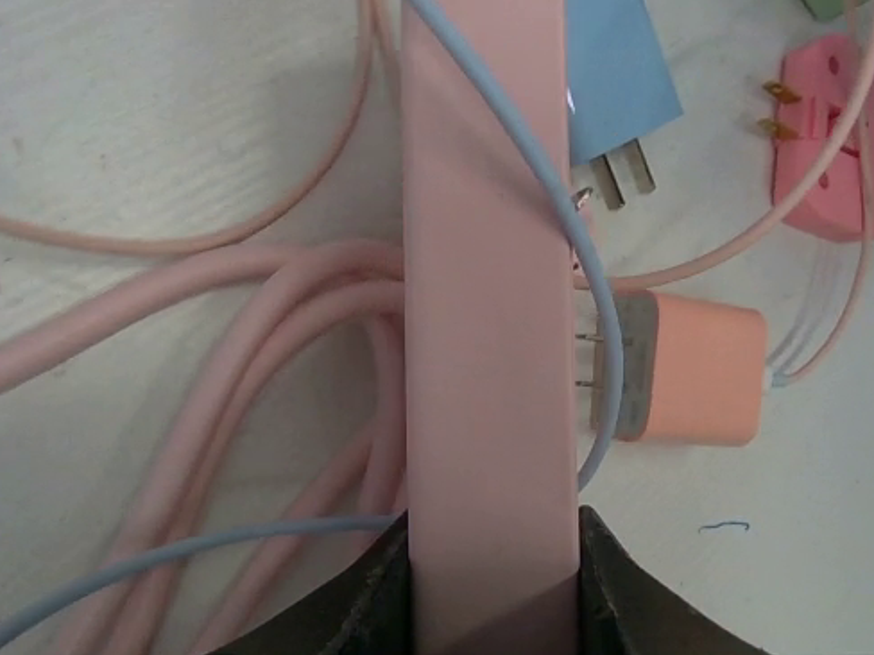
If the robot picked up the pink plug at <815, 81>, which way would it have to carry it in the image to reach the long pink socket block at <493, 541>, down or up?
Down.
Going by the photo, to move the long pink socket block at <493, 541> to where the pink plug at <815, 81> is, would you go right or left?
Right.
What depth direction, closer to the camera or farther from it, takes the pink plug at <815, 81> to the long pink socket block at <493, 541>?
Closer.
